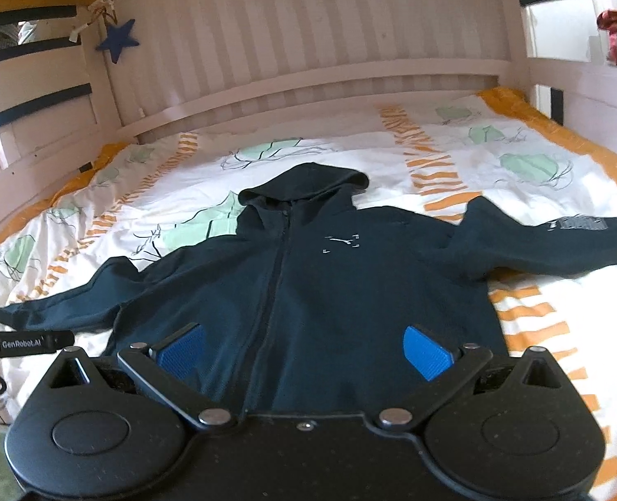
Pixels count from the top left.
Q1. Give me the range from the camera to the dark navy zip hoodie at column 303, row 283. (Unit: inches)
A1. about 13.9 in

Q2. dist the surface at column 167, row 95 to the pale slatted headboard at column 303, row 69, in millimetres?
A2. about 668 mm

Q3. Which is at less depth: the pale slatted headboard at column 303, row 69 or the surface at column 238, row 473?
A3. the surface at column 238, row 473

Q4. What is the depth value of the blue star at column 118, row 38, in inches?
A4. about 40.3 in

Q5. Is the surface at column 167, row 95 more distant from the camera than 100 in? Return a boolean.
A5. false

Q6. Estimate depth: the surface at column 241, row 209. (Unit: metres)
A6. about 0.633 m

